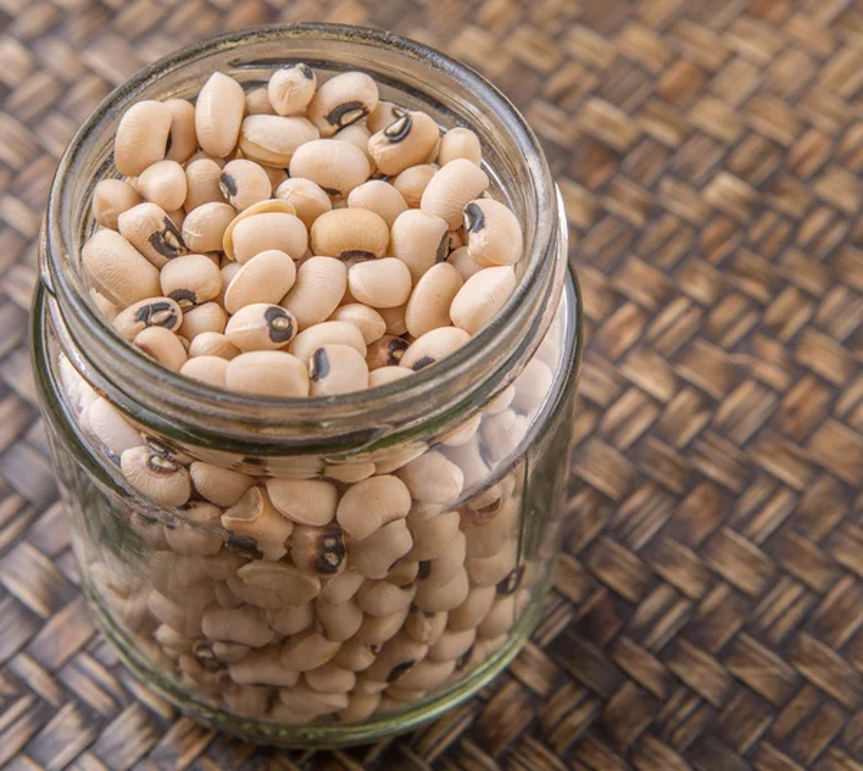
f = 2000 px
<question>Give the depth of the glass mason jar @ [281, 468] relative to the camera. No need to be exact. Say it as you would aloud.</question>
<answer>nine inches</answer>
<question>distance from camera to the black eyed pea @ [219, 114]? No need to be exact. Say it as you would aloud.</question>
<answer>ten inches</answer>
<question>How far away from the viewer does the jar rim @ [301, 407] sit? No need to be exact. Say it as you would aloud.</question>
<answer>nine inches</answer>
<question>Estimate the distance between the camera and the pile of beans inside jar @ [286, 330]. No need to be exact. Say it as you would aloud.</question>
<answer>nine inches</answer>
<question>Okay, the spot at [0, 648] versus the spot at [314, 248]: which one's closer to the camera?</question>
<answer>the spot at [314, 248]</answer>
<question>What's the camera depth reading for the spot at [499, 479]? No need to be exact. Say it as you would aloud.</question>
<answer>ten inches</answer>
